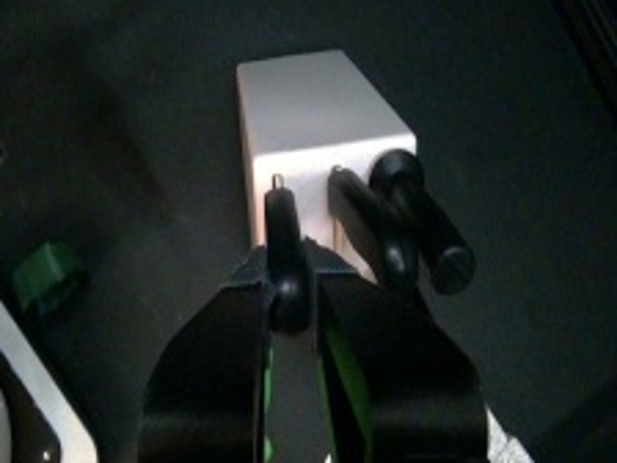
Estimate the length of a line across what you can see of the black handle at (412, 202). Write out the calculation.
Physical size ≈ 5.6 cm
Edges: (383, 156), (464, 284)
Apparent size = sqrt((464 - 383)^2 + (284 - 156)^2) = 151 px
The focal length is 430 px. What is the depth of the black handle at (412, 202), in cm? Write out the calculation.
Depth = focal length * physical size / apparent size = 430 * 5.6 / 151 = 15.9 cm
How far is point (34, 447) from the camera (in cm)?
25.9
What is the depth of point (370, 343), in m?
0.084
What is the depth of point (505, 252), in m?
0.314
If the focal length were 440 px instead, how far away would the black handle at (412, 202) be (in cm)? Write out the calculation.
Depth = focal length * physical size / apparent size = 440 * 5.6 / 151 = 16.3 cm
